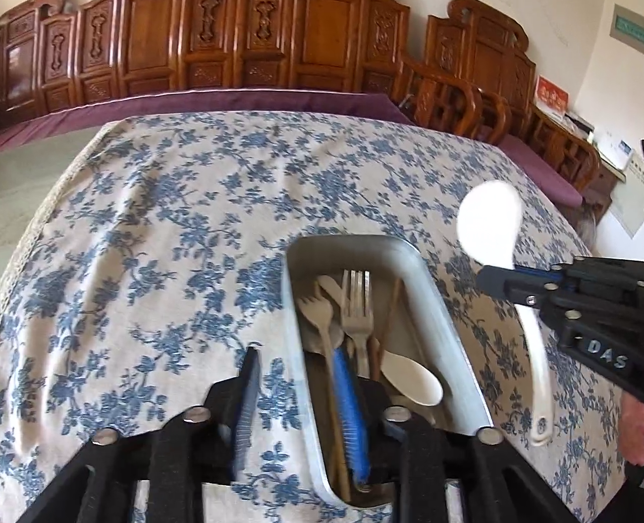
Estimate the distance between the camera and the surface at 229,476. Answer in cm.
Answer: 6.5 cm
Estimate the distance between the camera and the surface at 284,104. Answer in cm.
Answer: 94.2 cm
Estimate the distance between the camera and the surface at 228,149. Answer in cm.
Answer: 45.5 cm
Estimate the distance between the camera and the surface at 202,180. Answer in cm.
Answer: 38.5 cm
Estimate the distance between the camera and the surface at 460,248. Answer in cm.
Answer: 37.9 cm
